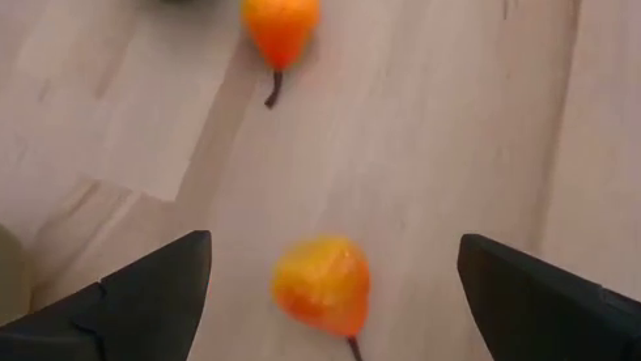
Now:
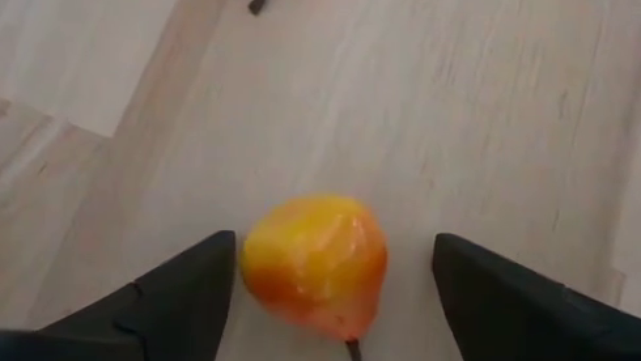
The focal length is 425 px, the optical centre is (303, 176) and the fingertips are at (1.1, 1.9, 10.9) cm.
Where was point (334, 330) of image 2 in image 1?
[338, 330]
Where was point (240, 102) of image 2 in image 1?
[263, 172]
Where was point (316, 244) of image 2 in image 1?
[321, 269]
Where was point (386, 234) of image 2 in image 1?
[370, 262]
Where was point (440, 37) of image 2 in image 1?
[405, 115]
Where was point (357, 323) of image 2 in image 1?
[354, 325]
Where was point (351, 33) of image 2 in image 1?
[340, 117]
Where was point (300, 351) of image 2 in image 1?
[315, 346]
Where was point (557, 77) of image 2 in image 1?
[493, 136]
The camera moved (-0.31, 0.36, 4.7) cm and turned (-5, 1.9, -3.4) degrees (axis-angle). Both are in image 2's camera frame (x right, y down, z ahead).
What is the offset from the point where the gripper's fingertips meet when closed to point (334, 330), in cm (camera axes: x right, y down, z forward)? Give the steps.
Match in image 1: (338, 330)
Lens distortion: small
Without the rotation = (338, 330) rotated by (5, -1.9, 3.4) degrees = (315, 290)
Shift in y = 290 - 330 = -40 px
Pixels from centre = 290 - 176 = 114 px
Depth = (focal length × move down - pixels from centre × move ahead) / shift = (425 × 0.36 - 114 × 4.7) / (-40) = (153 - 535.8) / (-40) = -382.8 / (-40) = 9.6 cm
Right of the camera = (x - centre x) × depth / focal length = (334 - 303) × 9.6 / 425 = 0.7 cm
Down from the camera = (y - centre y) × depth / focal length = (330 - 176) × 9.6 / 425 = 3.5 cm
From the fingertips = (right, down, depth) - fingertips = (0.7, 3.5, 9.6) - (1.1, 1.9, 10.9) = (-0.4, 1.6, -1.3) cm
Between the fingers? maybe
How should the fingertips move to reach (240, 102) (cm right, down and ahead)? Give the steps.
Match in image 1: (263, 172)
Lens distortion: small
Without the rotation = (263, 172) rotated by (5, -1.9, 3.4) degrees = (250, 132)
Shift in y = 132 - 102 = 30 px
Pixels from centre = 132 - 176 = -44 px
Depth = (focal length × move down - pixels from centre × move ahead) / shift = (425 × 0.36 - (-44) × 4.7) / 30 = (153 - (-206.8)) / 30 = 359.8 / 30 = 12.0 cm
Right of the camera = (x - centre x) × depth / focal length = (240 - 303) × 12.0 / 425 = -1.8 cm
Down from the camera = (y - centre y) × depth / focal length = (102 - 176) × 12.0 / 425 = -2.1 cm
From the fingertips = (right, down, depth) - fingertips = (-1.8, -2.1, 12.0) - (1.1, 1.9, 10.9) = (-2.9, -4.0, 1.1) cm
Between the fingers? no
